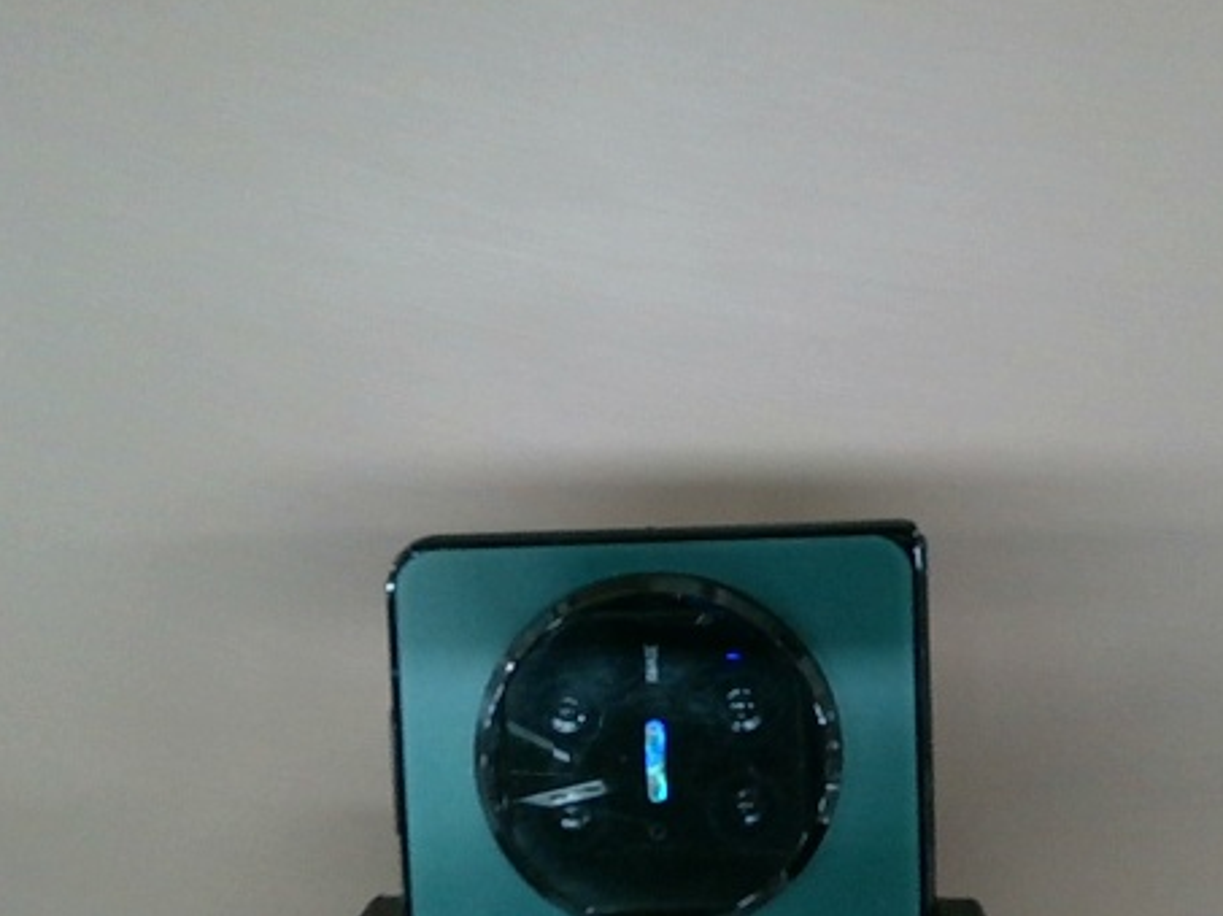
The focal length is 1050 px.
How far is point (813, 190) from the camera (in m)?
0.201
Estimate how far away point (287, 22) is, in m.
0.194
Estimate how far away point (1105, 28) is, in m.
0.197
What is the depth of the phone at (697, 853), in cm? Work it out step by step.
Actual span ≈ 6.8 cm
Opposite edges: (404, 861), (930, 848)
Apparent span = √((930 - 404)² + (861 - 848)²) = 526 px
Distance = focal length · actual span / apparent span = 1050 · 6.8 / 526 = 13.6 cm
